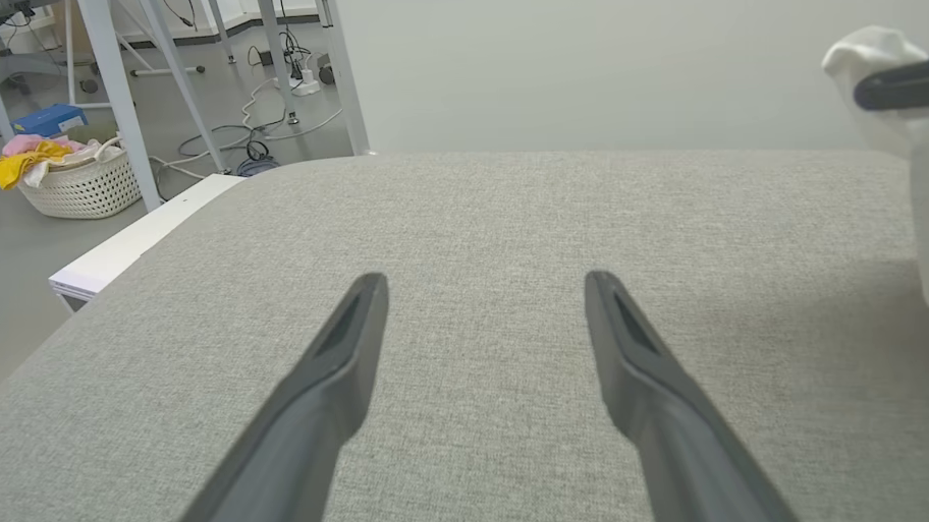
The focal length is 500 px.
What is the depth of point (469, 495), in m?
0.188
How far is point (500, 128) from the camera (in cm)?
68.1
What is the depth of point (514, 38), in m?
0.604
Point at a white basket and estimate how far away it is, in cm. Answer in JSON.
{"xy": [87, 191], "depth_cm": 113.7}
